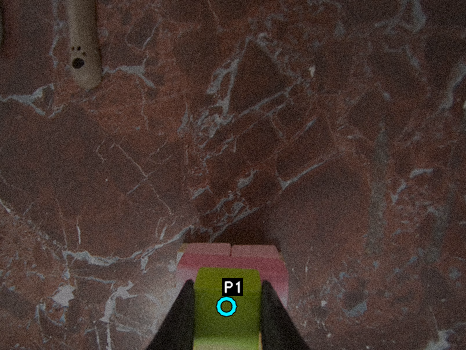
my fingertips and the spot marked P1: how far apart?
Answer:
12 mm.
